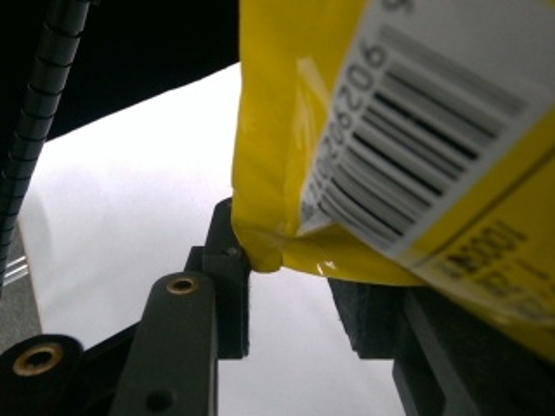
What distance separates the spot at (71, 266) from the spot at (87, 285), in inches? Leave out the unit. 1.0
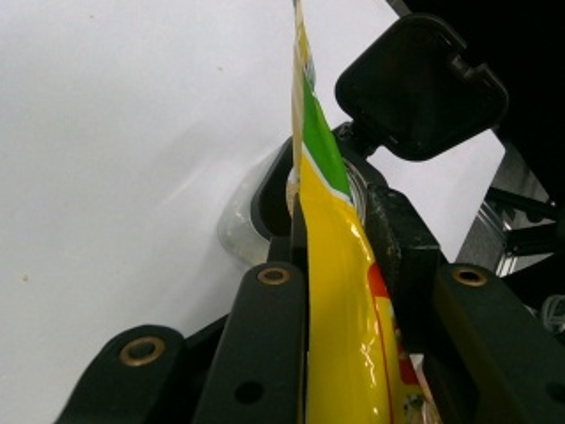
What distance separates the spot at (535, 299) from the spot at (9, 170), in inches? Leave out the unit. 20.3
